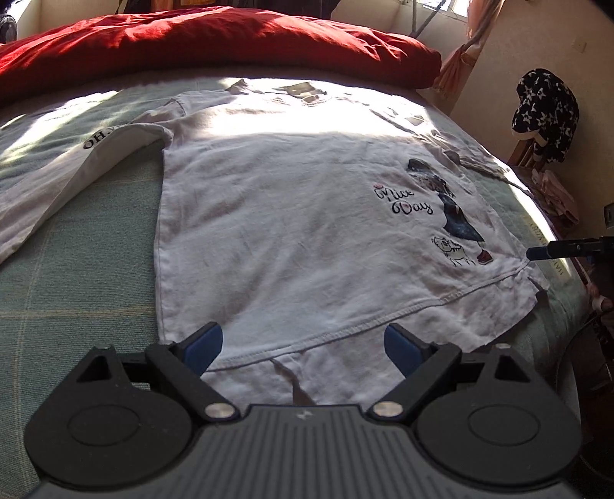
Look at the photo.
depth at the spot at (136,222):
0.220 meters
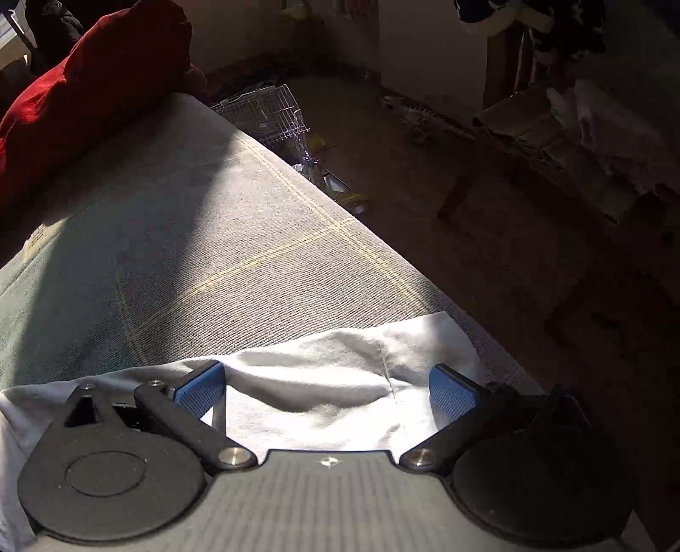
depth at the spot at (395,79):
1.126 meters
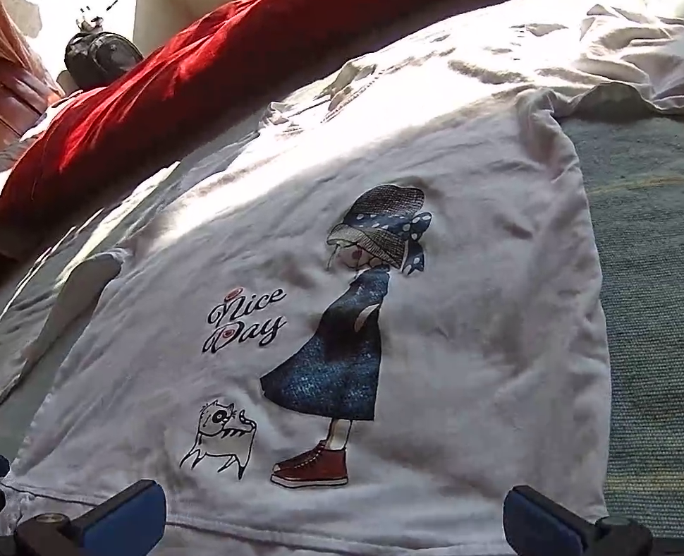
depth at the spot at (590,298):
0.194 meters
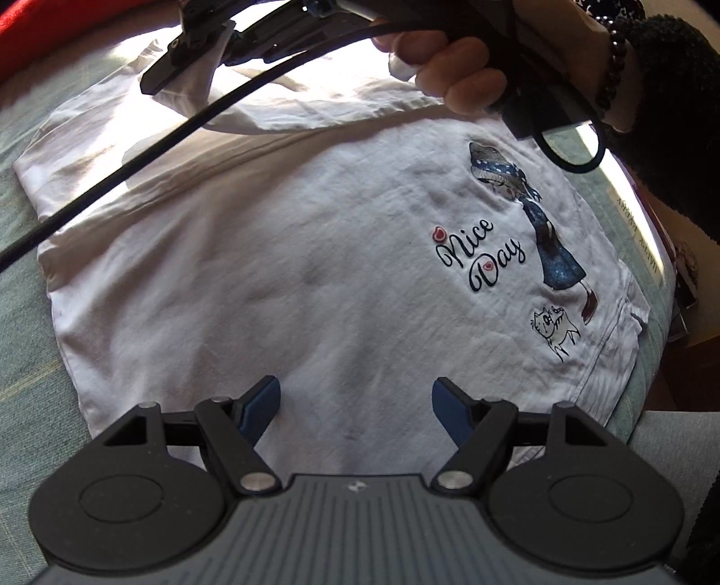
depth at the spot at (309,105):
0.227 meters
